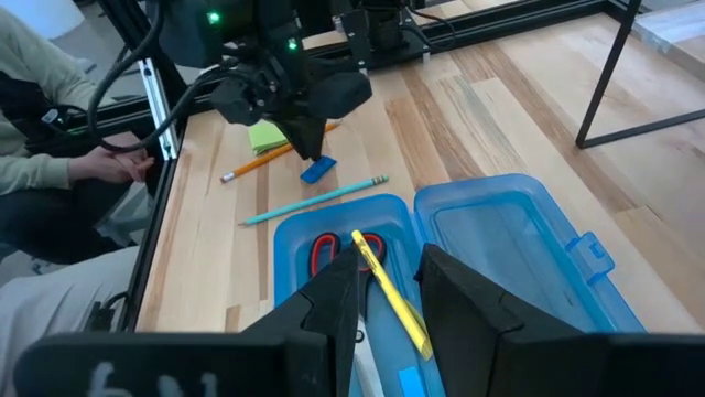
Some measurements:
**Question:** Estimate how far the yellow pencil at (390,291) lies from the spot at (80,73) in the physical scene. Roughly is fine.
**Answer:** Straight line: 744 mm.

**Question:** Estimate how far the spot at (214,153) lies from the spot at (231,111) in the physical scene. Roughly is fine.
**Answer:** Straight line: 220 mm.

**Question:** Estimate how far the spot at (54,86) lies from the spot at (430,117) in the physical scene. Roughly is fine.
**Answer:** Straight line: 672 mm.

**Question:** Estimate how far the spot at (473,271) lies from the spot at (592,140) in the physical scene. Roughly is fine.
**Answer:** Straight line: 426 mm.

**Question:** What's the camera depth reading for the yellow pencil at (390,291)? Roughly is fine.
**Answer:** I'd say 328 mm.

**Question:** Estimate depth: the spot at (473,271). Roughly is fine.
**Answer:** That's 86 mm.

